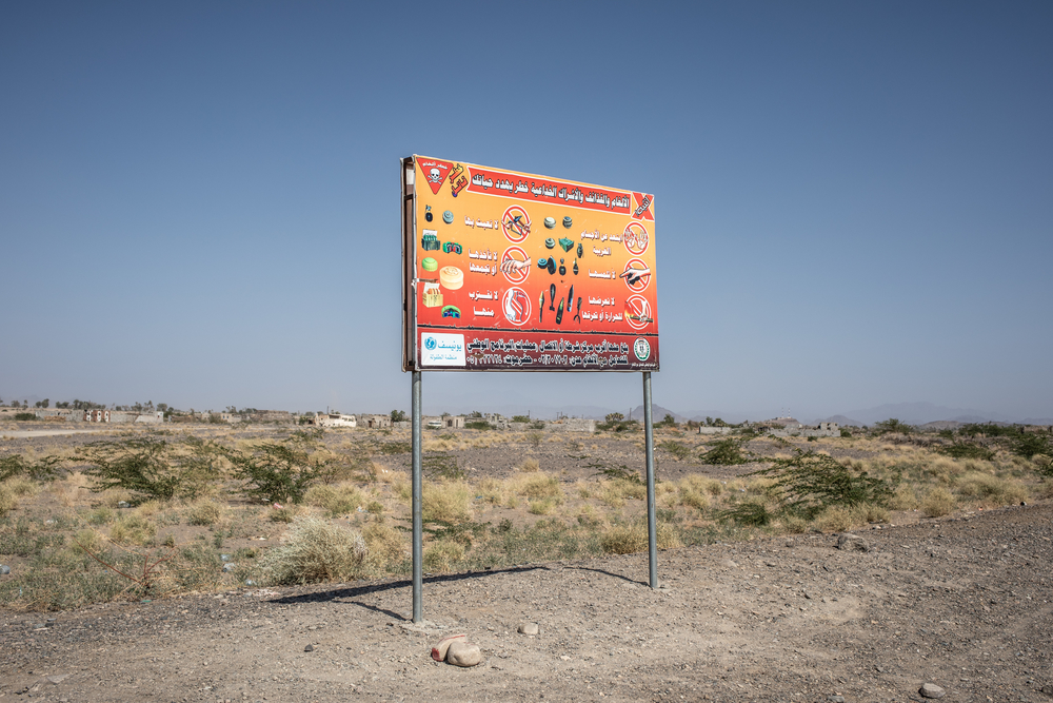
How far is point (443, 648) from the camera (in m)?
5.711
